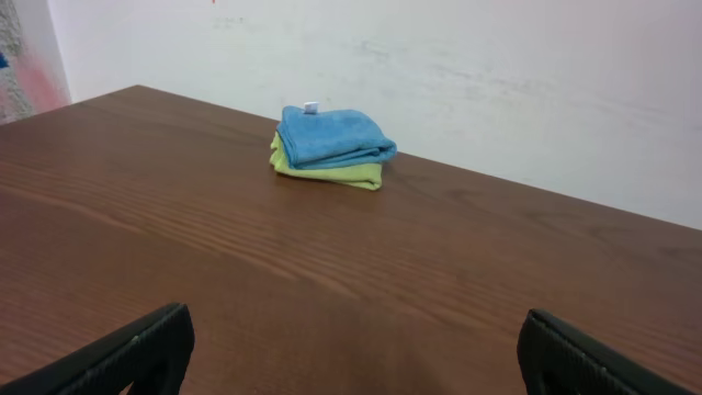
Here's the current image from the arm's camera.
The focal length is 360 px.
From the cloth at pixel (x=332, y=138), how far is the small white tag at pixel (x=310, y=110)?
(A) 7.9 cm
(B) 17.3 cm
A
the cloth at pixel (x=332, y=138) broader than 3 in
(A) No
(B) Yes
B
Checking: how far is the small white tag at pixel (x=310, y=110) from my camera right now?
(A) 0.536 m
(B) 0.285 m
A
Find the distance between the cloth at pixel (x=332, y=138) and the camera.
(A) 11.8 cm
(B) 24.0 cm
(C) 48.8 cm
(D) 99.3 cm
C
